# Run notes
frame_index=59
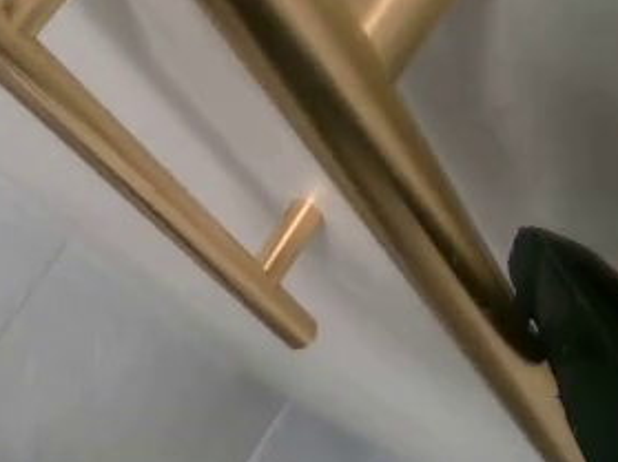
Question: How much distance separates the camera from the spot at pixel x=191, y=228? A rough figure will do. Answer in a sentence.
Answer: The estimated depth of the spot at pixel x=191, y=228 from the camera is 7 inches.

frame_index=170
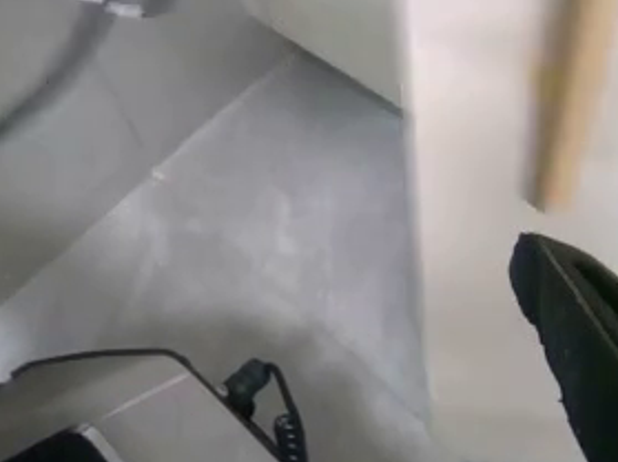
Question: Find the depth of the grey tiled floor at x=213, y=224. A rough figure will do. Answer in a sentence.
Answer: The depth at the grey tiled floor at x=213, y=224 is 36 inches.

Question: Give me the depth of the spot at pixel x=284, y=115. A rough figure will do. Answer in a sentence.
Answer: From the viewpoint of this photo, the spot at pixel x=284, y=115 is 38 inches away.

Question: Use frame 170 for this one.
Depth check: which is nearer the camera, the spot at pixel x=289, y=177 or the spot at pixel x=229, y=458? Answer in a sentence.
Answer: Of the spot at pixel x=289, y=177 and the spot at pixel x=229, y=458, the camera is closer to the spot at pixel x=229, y=458.

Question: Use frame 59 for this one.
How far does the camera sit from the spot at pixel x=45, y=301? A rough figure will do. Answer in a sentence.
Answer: The spot at pixel x=45, y=301 lies at roughly 22 inches from the camera.

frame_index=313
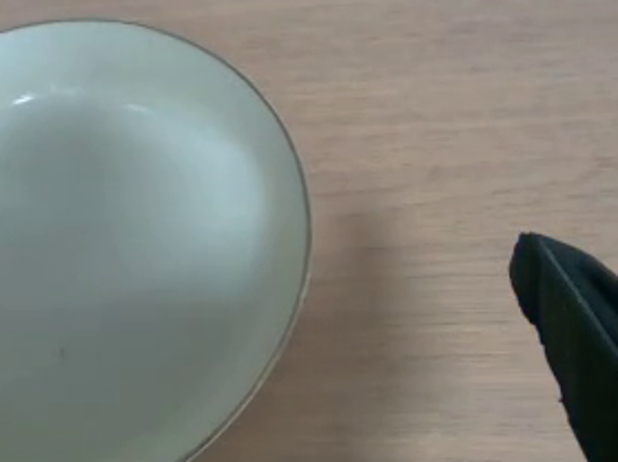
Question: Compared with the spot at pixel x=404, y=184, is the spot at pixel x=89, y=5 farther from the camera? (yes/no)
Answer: Yes

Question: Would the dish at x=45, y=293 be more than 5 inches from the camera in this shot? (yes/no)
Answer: Yes

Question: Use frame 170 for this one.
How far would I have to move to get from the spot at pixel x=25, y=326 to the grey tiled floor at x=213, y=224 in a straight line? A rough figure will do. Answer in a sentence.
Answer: Taking depth into account, the spot at pixel x=25, y=326 and the grey tiled floor at x=213, y=224 are 11 inches apart.

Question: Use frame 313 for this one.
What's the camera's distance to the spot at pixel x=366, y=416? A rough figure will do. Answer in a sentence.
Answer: The distance between the lens and the spot at pixel x=366, y=416 is 7 inches.

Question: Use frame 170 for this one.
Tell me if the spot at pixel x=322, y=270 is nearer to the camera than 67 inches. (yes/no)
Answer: Yes

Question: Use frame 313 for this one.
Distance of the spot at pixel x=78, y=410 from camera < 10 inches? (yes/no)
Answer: Yes

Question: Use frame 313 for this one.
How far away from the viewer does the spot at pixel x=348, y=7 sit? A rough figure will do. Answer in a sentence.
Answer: The range from the camera to the spot at pixel x=348, y=7 is 10 inches.

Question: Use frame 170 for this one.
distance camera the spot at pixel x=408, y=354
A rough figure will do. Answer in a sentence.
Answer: Seen from the camera, the spot at pixel x=408, y=354 lies at a depth of 31 inches.

